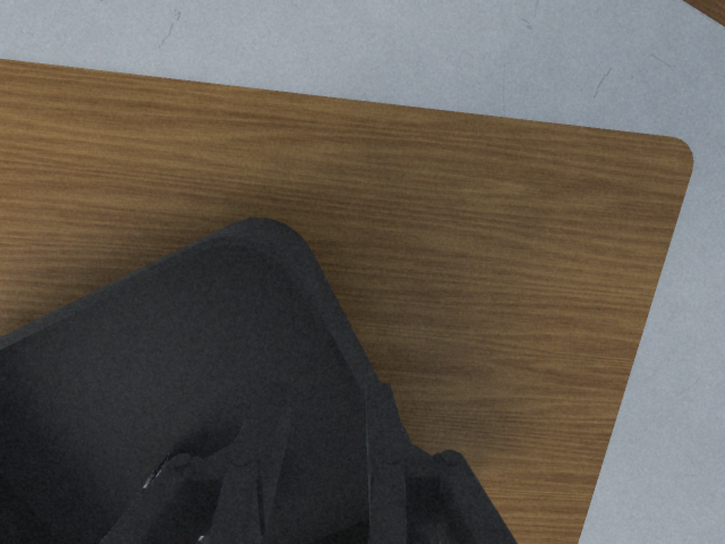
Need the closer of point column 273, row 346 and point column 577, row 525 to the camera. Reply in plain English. Point column 273, row 346, it seems.
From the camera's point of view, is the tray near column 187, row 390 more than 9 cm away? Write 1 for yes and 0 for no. 1
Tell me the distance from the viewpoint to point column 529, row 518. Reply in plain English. It's about 23.2 cm away.
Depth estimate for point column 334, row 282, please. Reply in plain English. 19.2 cm, roughly.
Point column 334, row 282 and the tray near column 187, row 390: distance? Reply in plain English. I get 8.8 cm.
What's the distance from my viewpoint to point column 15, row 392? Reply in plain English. I'd estimate 19.8 cm.
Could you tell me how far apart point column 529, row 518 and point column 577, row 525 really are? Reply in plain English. Around 2.8 cm.
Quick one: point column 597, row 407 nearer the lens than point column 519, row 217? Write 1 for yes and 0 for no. 0
